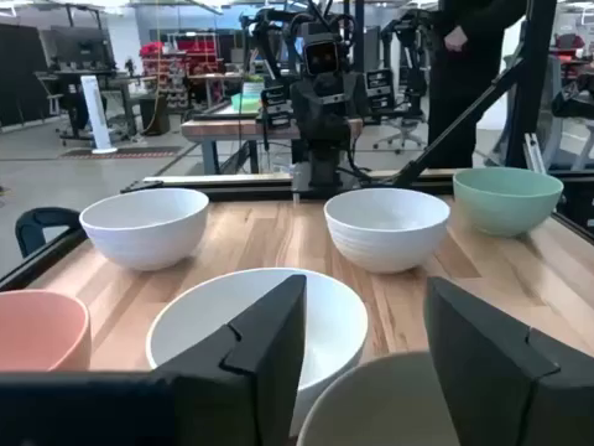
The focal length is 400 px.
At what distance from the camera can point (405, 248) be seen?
16.93 inches

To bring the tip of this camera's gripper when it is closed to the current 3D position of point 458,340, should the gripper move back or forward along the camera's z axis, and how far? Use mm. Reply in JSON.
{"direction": "back", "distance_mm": 27}

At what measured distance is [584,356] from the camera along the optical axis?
0.061m

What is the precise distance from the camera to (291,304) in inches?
3.38

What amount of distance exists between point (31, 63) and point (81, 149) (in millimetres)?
1099

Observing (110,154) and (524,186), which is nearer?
(524,186)

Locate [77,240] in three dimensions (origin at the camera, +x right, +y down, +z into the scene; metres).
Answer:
(-0.321, 0.027, 0.620)

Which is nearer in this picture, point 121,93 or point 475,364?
point 475,364

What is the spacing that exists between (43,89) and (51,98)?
0.531 ft

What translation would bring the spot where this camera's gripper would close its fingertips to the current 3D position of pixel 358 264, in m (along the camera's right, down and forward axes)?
(0.053, 0.029, 0.362)

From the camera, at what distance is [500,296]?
0.422 meters

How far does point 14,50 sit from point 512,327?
6160 millimetres

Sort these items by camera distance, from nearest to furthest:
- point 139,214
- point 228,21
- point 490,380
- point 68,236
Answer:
point 490,380 < point 139,214 < point 68,236 < point 228,21

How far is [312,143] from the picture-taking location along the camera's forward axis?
72.6 cm

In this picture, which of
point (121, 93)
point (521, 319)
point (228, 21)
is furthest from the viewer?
point (121, 93)

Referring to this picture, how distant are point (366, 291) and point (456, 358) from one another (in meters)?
0.371

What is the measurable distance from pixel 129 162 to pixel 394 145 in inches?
116.34

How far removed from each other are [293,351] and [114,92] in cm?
578.6

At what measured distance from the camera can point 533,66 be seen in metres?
0.651

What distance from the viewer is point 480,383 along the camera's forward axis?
72mm

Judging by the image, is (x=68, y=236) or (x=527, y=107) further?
(x=527, y=107)

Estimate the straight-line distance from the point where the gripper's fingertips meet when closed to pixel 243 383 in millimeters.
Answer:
59

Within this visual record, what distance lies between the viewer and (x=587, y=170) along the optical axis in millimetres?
764

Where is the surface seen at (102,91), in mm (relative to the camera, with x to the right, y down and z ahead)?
(-2346, -1599, 5096)

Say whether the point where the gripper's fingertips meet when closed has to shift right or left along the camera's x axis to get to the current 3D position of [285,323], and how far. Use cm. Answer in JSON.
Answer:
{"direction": "left", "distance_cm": 2.3}

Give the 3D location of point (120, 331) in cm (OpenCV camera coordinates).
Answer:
(-17.3, 10.7, 41.2)

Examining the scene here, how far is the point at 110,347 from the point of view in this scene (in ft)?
1.280
